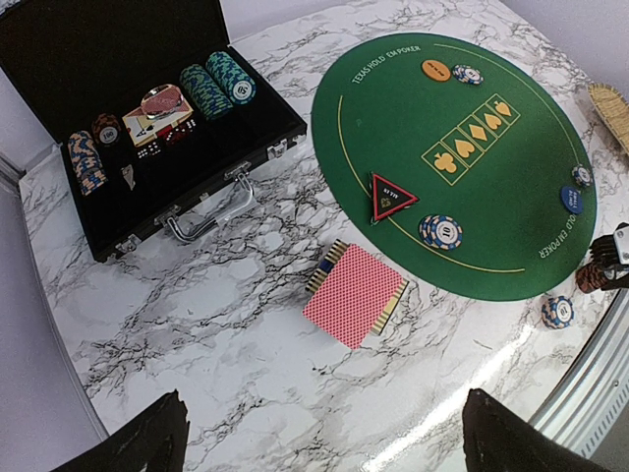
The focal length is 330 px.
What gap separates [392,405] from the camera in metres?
0.314

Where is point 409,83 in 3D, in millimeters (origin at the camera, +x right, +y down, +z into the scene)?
(137, -246, 459)

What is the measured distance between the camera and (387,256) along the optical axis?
14.43 inches

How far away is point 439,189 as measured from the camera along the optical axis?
0.398 metres

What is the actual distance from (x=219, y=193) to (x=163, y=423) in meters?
0.334

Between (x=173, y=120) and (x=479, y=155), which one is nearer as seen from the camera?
(x=173, y=120)

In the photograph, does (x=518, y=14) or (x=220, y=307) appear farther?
(x=518, y=14)

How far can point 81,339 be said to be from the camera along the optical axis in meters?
0.315

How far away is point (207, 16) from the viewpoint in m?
0.370

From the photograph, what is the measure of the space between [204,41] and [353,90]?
231 mm

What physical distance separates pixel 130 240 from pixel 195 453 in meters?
0.244

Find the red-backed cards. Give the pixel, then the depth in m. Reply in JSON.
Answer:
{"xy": [354, 293], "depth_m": 0.316}

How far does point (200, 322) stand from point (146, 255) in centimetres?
10.5

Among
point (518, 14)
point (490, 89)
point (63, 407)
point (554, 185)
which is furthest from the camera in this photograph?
point (518, 14)

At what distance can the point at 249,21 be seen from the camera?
1.539 ft

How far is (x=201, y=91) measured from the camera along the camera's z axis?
381mm

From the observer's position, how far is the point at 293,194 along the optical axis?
0.387 m

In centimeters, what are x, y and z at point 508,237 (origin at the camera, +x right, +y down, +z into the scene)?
(24.3, -0.7, 38.2)
